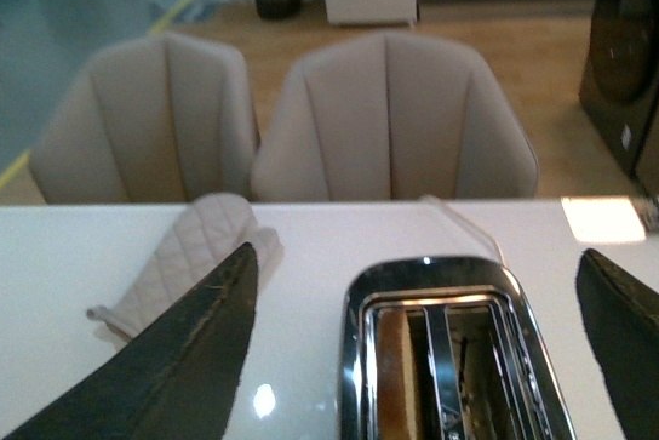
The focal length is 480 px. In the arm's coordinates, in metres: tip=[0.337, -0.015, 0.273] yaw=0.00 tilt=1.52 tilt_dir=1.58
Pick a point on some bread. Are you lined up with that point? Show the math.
Bread: at (393, 373)
Spot straight below the gripper: below the image
Offset right in the image: about -0.014 m
Offset up in the image: about 0.132 m
Image right, in the arm's axes = (cos(yaw), sin(yaw)) = (cos(0.00), sin(0.00)) = (1.000, 0.000)
Image up, in the arm's axes = (-sin(yaw), cos(yaw)) = (0.000, 1.000)
Move = offset right * image right + offset up * image up = -0.014 * (1.000, 0.000) + 0.132 * (0.000, 1.000) = (-0.014, 0.132) m
Target = tip + move = (0.337, -0.015) + (-0.014, 0.132) = (0.323, 0.117) m
Length of the move = sqrt((-0.014)^2 + 0.132^2) = 0.133 m
Lined up (within 0.02 m)? 0.133 >= 0.02, so no
